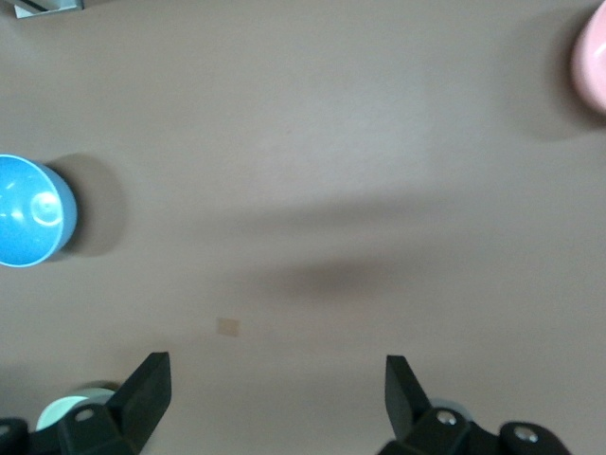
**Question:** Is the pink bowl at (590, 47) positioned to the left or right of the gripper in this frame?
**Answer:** Right

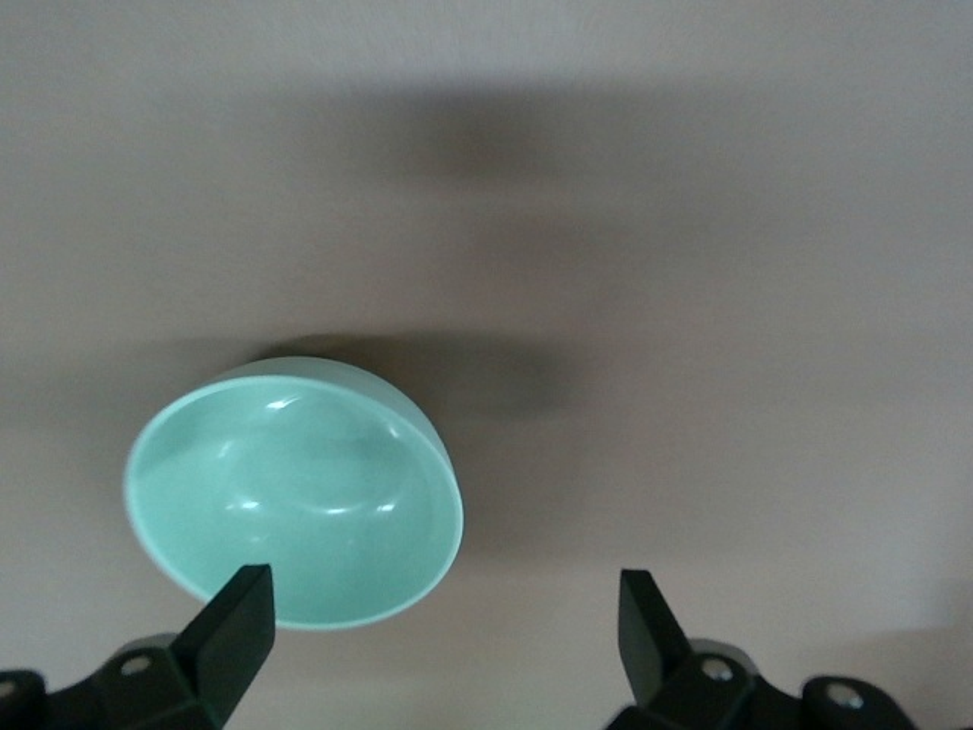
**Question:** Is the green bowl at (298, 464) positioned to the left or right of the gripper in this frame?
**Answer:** Left

